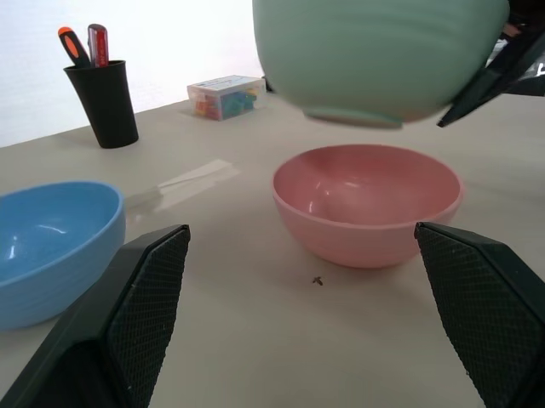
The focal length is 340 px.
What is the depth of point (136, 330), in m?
0.066
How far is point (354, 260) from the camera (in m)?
0.221
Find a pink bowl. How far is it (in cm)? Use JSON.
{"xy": [367, 205], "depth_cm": 30.2}
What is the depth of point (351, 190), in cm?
31.3
